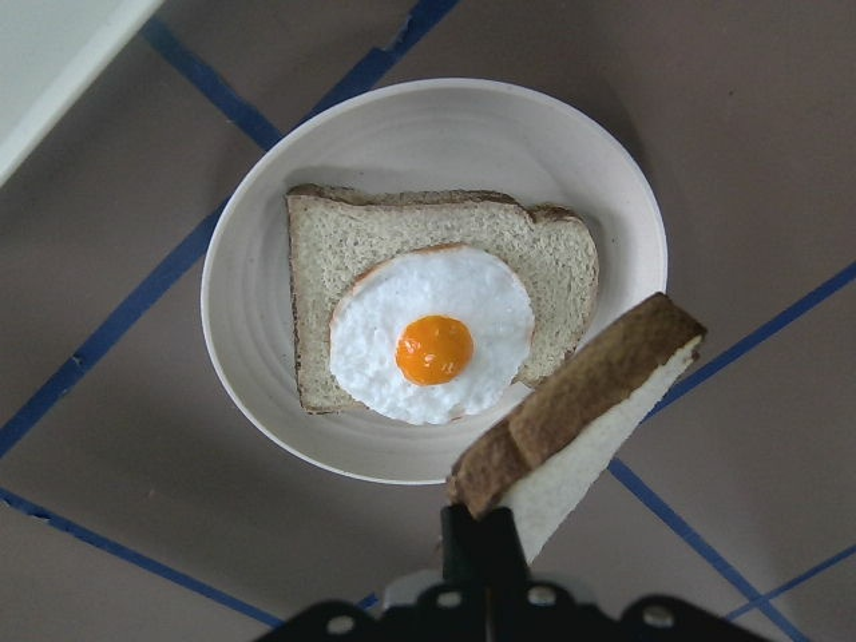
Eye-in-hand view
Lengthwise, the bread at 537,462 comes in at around 6.9 cm.
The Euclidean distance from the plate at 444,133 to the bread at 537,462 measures 13.8 cm.
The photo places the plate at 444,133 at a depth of 23.5 cm.
